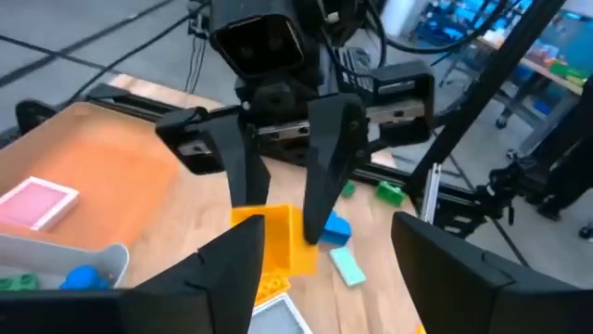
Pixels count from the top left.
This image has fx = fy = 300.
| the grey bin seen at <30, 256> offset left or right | left 301 millimetres |
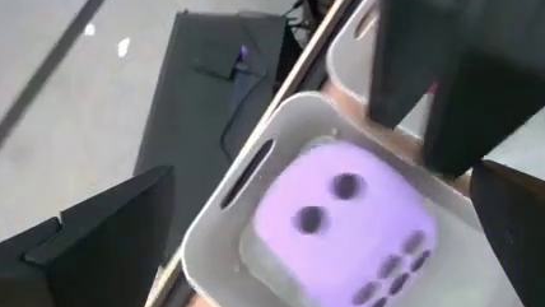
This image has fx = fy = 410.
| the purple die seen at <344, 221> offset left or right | right 22 millimetres |
